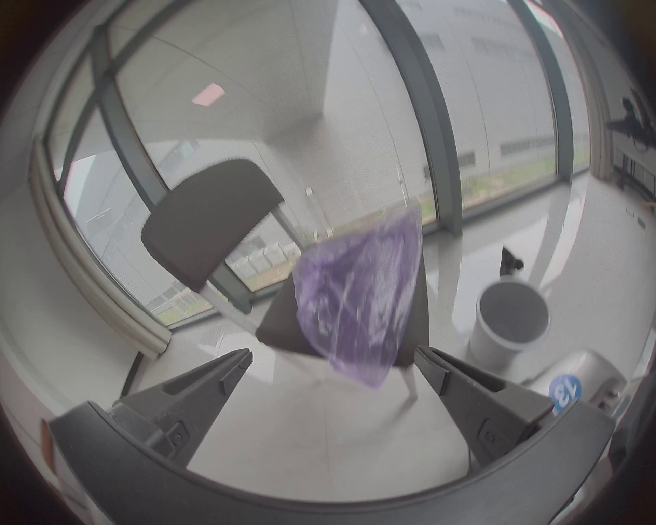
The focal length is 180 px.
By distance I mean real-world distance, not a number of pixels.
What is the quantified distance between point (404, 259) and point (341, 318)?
0.546 ft

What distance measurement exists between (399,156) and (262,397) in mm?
1316

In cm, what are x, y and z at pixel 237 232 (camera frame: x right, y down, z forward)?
(-21.7, -7.3, 38.9)

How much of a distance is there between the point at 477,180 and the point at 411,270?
1033 millimetres

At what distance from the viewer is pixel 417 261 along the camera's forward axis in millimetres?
316

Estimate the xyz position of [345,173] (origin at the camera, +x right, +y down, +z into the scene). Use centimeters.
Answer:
(8.3, -43.8, 80.5)

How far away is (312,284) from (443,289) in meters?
0.65

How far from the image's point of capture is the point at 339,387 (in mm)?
585

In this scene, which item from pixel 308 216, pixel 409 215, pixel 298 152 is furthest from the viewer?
pixel 308 216

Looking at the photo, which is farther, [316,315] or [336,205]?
[336,205]

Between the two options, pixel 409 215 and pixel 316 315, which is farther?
pixel 409 215

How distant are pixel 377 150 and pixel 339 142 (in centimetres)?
18.6

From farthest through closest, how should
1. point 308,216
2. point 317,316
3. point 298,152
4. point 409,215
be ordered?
point 308,216 > point 298,152 > point 409,215 > point 317,316

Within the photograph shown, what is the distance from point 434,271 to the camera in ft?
2.54

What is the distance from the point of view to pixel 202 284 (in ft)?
1.00

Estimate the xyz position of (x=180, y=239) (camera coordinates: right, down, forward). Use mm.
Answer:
(-284, -44, 275)

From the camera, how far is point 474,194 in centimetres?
86.2

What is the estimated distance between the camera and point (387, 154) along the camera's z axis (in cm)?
75.6

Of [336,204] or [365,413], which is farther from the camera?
[336,204]

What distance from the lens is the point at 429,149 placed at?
706 mm

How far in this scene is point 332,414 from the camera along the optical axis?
517mm

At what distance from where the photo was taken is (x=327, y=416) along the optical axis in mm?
517

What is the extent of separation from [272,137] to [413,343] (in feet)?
3.02
